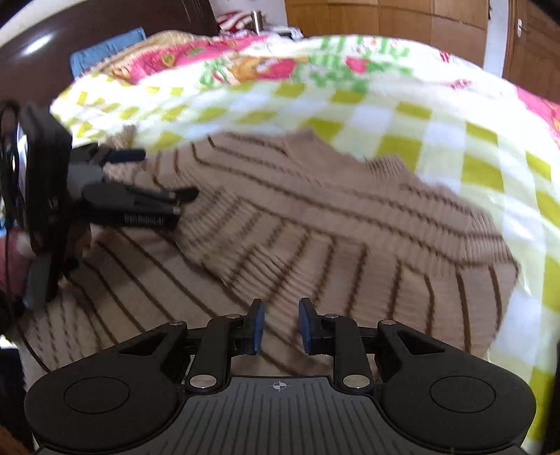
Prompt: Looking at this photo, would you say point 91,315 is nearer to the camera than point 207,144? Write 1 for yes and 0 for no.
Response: 1

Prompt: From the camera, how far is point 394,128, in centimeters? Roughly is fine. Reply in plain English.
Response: The distance between the lens and point 394,128 is 30 centimetres.

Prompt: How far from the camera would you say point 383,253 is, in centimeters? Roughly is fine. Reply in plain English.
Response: Point 383,253 lies at roughly 19 centimetres from the camera.

